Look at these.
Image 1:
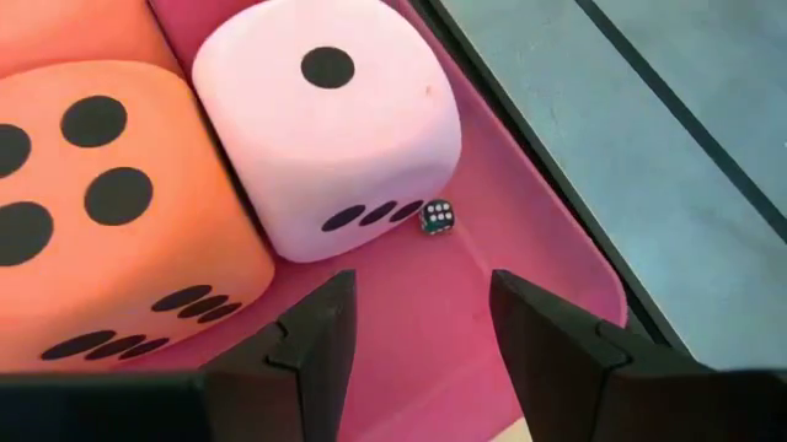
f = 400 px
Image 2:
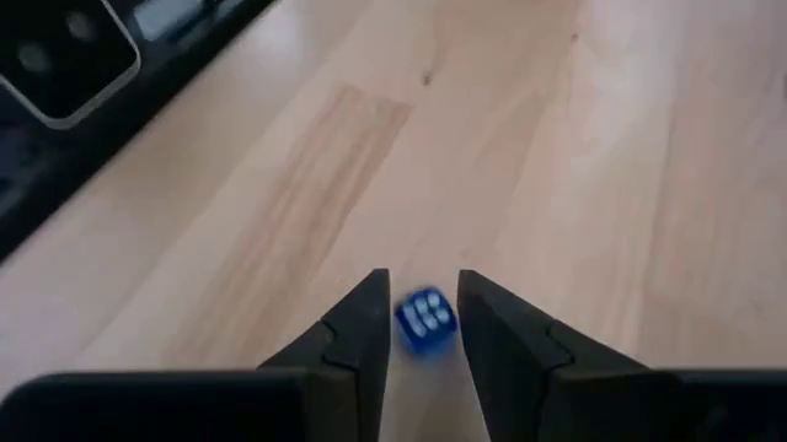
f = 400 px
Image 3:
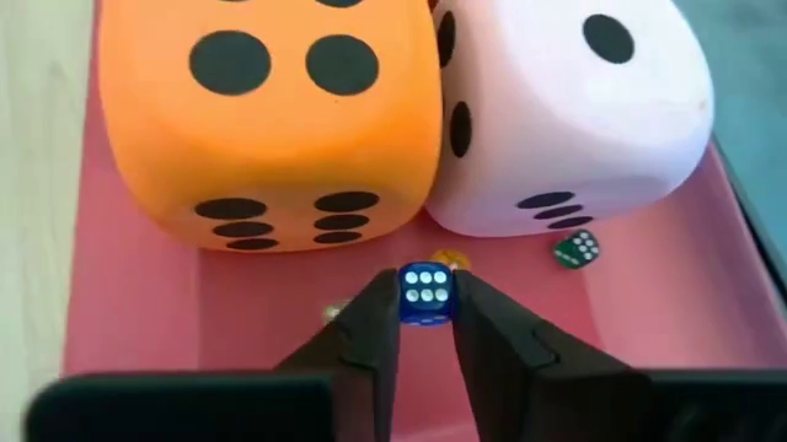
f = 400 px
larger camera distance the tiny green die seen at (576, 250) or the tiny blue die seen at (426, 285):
the tiny green die
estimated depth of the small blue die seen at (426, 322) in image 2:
0.10 m
